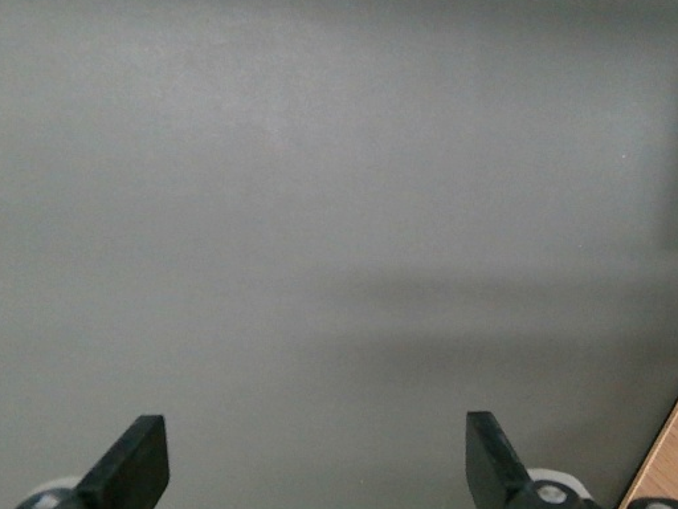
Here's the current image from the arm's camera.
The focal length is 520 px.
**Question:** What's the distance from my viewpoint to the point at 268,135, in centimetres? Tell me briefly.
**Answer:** Roughly 55 centimeters from the viewpoint.

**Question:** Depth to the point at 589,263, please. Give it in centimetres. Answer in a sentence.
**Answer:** It's about 56 centimeters away.

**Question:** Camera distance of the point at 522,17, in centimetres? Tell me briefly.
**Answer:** Somewhere near 52 centimeters.

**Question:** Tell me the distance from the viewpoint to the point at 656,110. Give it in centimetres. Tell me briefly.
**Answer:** 53 centimeters.

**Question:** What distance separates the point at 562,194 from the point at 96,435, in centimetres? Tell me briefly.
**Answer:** approx 62 centimeters

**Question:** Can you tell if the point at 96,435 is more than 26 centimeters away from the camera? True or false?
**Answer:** True.

